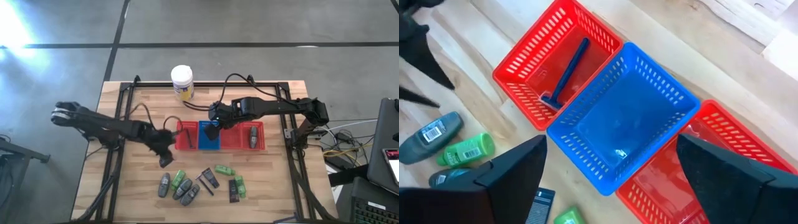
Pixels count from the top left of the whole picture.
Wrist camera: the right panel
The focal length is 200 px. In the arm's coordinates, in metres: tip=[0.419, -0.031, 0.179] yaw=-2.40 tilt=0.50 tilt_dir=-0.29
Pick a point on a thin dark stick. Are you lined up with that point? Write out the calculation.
Thin dark stick: at (566, 78)
Where the gripper would land: (641, 133)
Gap right in the image: about -0.105 m
Gap up in the image: about 0.080 m
Image right, in the arm's axes = (cos(yaw), sin(yaw)) = (cos(-2.40), sin(-2.40)) = (-0.737, -0.675)
Image up, in the arm's axes = (-sin(yaw), cos(yaw)) = (0.675, -0.737)
Move = gap right * image right + gap up * image up = -0.105 * (-0.737, -0.675) + 0.080 * (0.675, -0.737) = (0.131, 0.012) m
Target = tip + move = (0.419, -0.031) + (0.131, 0.012) = (0.550, -0.019) m
Length of the move = sqrt(0.131^2 + 0.012^2) = 0.132 m
Lined up (within 0.02 m)? 0.132 >= 0.02, so no
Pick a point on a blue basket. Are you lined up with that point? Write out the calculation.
Blue basket: at (589, 149)
Where the gripper would land: (641, 133)
Gap right in the image: about -0.071 m
Gap up in the image: about -0.024 m
Image right, in the arm's axes = (cos(yaw), sin(yaw)) = (cos(-2.40), sin(-2.40)) = (-0.737, -0.675)
Image up, in the arm's axes = (-sin(yaw), cos(yaw)) = (0.675, -0.737)
Move = gap right * image right + gap up * image up = -0.071 * (-0.737, -0.675) + (-0.024) * (0.675, -0.737) = (0.036, 0.066) m
Target = tip + move = (0.419, -0.031) + (0.036, 0.066) = (0.455, 0.035) m
Length of the move = sqrt(0.036^2 + 0.066^2) = 0.075 m
Lined up (within 0.02 m)? 0.075 >= 0.02, so no
